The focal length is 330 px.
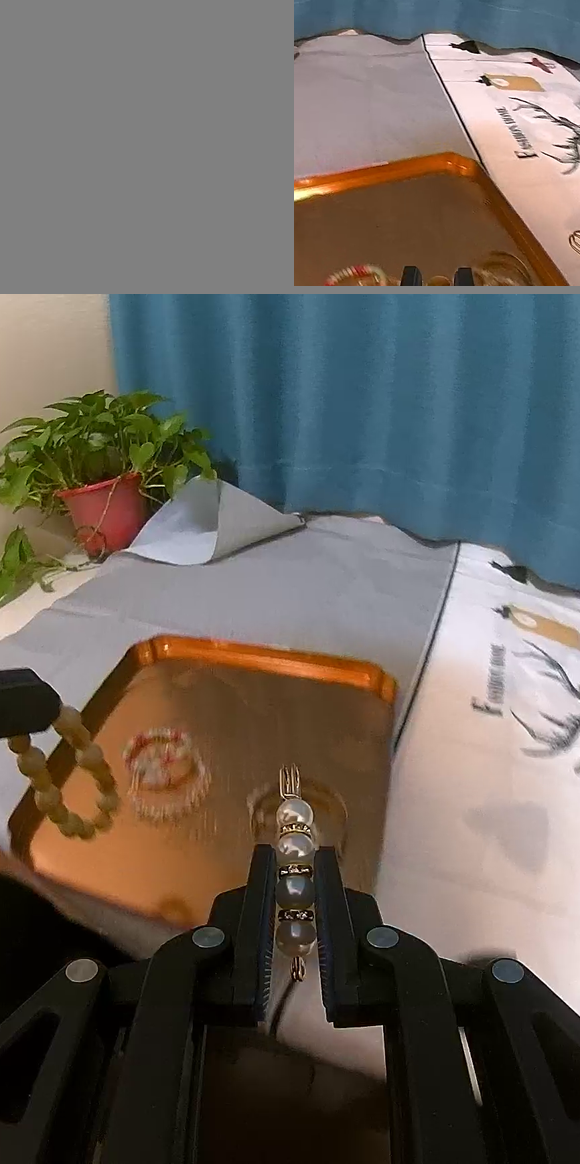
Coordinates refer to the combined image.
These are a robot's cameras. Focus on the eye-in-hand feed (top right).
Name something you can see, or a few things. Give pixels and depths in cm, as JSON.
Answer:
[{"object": "copper tray", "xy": [387, 177], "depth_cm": 35.7}, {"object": "white printed runner", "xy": [552, 150], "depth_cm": 43.8}]

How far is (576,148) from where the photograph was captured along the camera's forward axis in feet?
1.49

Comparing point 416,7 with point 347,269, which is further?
point 416,7

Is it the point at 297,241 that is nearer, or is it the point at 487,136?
the point at 297,241

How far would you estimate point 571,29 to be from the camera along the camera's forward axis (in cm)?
66.0

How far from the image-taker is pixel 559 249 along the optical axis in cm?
30.4

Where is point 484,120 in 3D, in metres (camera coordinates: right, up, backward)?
(0.069, 0.034, -0.478)

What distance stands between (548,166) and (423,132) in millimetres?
171

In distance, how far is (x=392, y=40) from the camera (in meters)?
0.68

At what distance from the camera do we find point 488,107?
51.1cm

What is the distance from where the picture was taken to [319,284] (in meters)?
0.25

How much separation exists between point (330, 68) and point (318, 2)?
159mm

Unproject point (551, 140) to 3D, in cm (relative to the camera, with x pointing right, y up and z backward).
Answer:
(16.8, 0.7, -46.1)

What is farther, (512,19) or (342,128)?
(512,19)

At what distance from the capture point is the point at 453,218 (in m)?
0.32

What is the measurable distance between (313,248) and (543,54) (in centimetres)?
69.5

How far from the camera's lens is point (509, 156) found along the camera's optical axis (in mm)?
415

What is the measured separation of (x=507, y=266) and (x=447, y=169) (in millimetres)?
138
